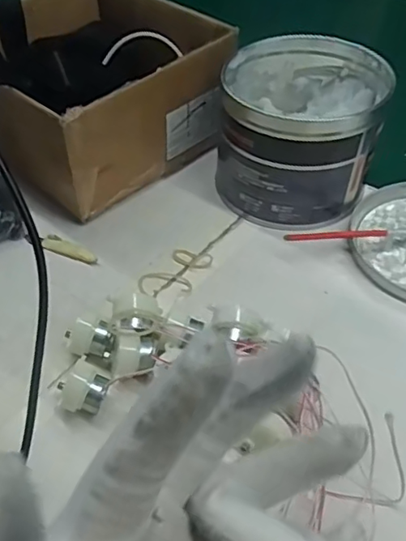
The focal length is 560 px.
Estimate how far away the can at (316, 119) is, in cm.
46.7
